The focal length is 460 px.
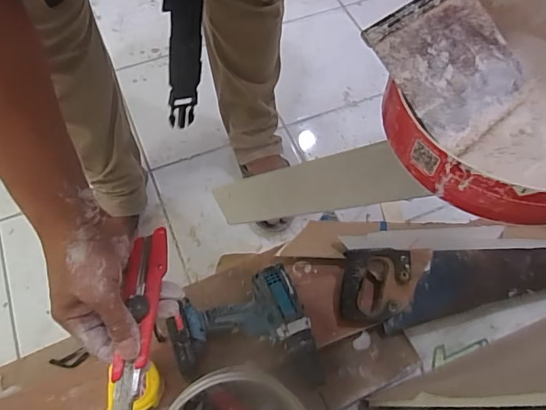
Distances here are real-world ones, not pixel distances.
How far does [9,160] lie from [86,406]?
453 millimetres

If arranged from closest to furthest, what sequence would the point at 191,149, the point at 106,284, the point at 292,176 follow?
the point at 106,284 < the point at 292,176 < the point at 191,149

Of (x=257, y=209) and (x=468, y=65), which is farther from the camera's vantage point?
(x=257, y=209)

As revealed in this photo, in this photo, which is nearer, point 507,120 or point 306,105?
point 507,120

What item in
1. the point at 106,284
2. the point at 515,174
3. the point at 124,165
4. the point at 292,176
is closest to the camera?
the point at 515,174

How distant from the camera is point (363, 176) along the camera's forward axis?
22.05 inches

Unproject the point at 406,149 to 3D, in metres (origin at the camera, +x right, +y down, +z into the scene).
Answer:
(0.090, -0.037, 0.316)

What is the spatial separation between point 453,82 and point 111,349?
1.122ft

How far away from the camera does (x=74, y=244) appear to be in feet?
1.196

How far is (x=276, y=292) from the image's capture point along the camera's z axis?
70.9cm

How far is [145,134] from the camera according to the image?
0.948m

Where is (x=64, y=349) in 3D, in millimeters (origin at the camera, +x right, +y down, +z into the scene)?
(-331, 229, 726)

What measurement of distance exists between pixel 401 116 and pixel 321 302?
51.4 cm

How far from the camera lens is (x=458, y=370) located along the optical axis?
1.372m

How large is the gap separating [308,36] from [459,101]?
844 millimetres

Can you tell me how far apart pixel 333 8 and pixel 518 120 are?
3.044ft

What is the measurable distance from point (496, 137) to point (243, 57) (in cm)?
46.7

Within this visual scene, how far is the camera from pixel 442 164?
292 mm

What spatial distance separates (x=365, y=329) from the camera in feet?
2.448

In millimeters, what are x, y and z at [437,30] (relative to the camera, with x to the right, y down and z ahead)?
(115, -121, 329)

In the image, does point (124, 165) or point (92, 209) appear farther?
point (124, 165)

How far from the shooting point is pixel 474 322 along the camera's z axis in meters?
0.792

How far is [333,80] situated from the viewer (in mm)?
1055
